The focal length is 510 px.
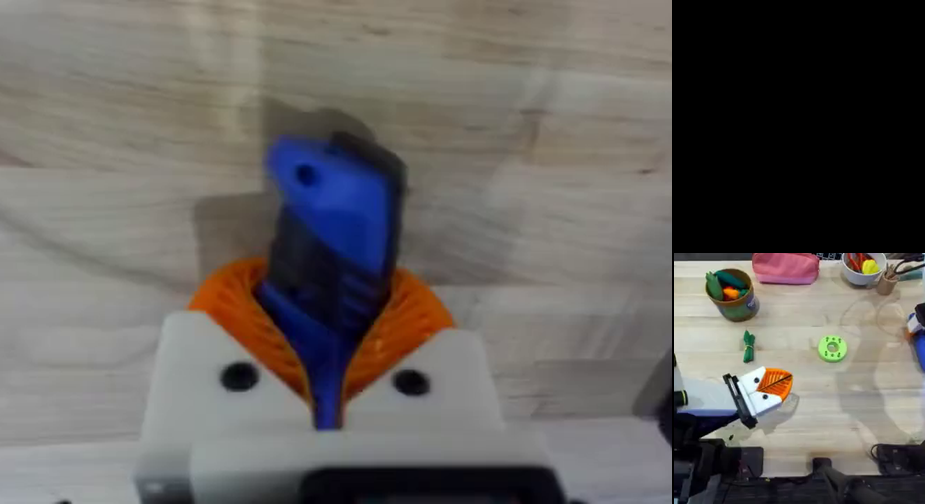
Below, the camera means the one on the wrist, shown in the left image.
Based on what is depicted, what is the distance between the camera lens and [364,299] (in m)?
0.164

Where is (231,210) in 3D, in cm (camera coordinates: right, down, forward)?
(-3.8, -1.5, 18.3)

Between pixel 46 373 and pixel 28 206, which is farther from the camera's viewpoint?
pixel 46 373

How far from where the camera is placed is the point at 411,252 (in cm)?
20.8

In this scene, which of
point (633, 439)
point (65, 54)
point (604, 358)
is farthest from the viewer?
point (633, 439)

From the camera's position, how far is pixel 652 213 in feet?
0.721

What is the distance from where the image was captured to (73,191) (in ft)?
0.551

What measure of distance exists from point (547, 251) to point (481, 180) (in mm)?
50

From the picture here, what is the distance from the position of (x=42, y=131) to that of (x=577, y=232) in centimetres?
20.5

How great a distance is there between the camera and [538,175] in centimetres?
19.9

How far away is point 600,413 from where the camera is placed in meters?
0.291

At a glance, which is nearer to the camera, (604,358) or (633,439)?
(604,358)

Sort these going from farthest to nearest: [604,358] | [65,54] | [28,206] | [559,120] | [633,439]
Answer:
[633,439] > [604,358] > [559,120] > [28,206] > [65,54]

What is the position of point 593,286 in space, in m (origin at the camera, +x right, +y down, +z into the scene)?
(0.116, 0.015, 0.236)

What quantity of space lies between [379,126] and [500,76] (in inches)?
1.72

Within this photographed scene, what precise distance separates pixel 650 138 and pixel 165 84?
17.8 centimetres

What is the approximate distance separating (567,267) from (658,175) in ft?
0.165

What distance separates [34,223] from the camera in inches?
6.75

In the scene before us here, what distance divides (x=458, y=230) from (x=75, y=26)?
15.0cm

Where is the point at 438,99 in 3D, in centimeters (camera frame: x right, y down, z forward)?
(3.5, -5.2, 17.5)

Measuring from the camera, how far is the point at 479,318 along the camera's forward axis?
23.4 centimetres

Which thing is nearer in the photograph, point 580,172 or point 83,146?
point 83,146

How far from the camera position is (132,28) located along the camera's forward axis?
0.478 feet
